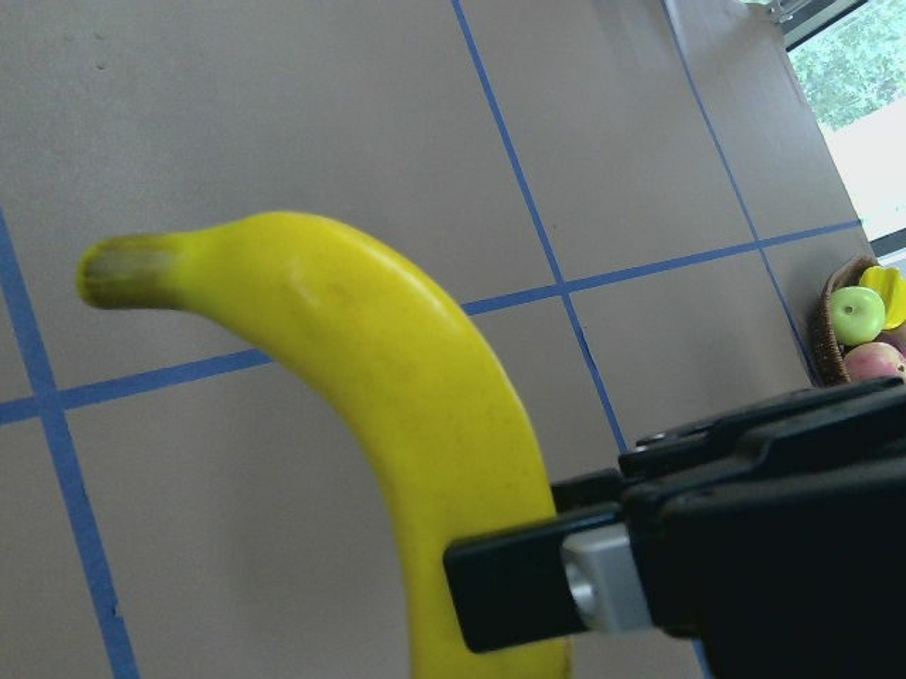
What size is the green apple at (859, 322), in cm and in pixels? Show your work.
True span: about 7.0 cm
Endpoints: (852, 287), (863, 342)
Span in the image = sqrt((863 - 852)^2 + (342 - 287)^2) = 56 px
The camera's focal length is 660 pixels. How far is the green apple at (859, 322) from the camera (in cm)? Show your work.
Depth = focal length * true span / span in the image = 660 * 7.0 / 56 = 82.5 cm
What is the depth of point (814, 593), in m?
0.080
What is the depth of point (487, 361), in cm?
14.7
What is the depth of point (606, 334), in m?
0.588
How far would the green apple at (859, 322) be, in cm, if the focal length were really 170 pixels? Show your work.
Depth = focal length * true span / span in the image = 170 * 7.0 / 56 = 21.2 cm
